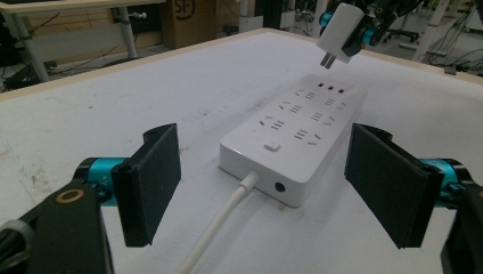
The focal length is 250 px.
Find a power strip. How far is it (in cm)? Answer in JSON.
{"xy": [296, 137], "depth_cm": 23.5}
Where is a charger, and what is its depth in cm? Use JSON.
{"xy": [341, 33], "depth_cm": 26.3}
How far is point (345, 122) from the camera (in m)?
0.262
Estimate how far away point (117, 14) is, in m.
1.911
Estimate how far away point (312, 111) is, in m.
0.277
